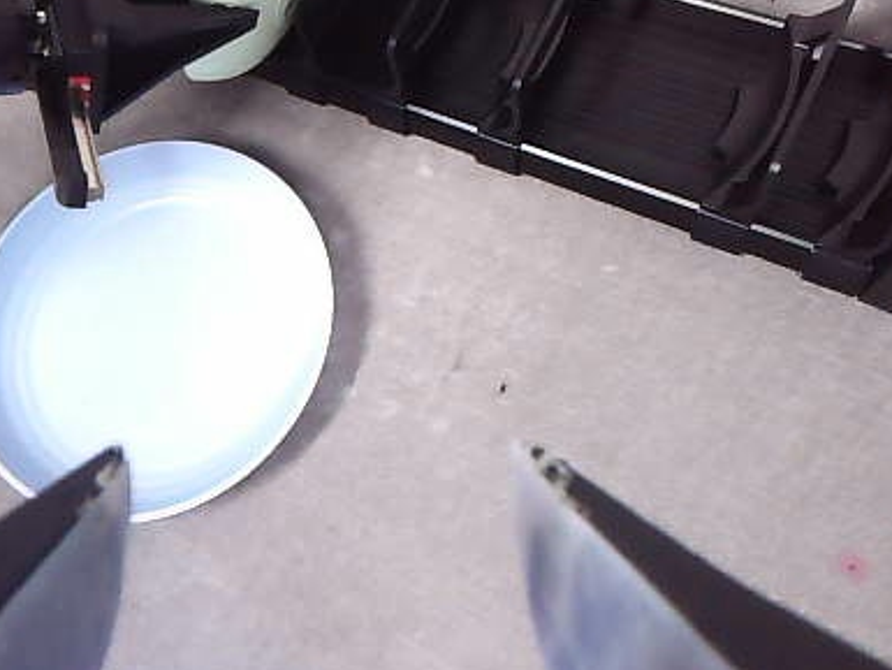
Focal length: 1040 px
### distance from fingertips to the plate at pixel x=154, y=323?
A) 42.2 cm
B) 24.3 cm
A

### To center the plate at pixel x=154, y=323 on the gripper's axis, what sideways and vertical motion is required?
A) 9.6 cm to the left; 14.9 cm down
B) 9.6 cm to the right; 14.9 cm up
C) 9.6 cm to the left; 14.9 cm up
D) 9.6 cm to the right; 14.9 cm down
A

